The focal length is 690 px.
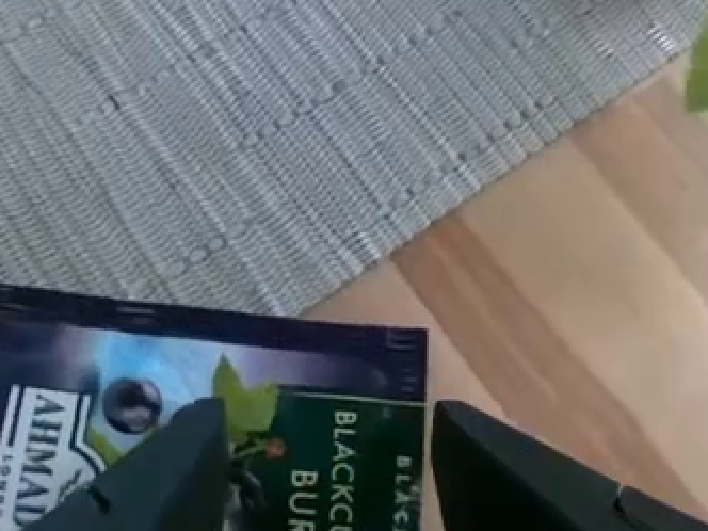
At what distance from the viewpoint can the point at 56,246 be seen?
3.85 inches

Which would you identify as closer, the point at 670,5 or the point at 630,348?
the point at 630,348

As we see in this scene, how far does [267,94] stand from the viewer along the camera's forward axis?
109 millimetres

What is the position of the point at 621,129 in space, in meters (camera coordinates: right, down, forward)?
(0.042, -0.022, 0.119)

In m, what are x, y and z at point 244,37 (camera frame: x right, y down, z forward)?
(-0.018, -0.036, 0.111)

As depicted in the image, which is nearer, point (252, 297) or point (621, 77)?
point (252, 297)

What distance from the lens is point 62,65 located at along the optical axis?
0.342 feet

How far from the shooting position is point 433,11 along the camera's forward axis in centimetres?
11.9

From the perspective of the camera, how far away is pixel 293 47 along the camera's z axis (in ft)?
0.369

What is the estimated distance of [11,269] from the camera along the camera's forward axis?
96 mm

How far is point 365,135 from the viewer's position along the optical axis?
4.36 inches

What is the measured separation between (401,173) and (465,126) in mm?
14

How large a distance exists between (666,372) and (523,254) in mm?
28

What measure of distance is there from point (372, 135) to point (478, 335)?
35 mm

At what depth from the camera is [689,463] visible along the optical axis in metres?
0.106

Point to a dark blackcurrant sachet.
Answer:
[310, 483]
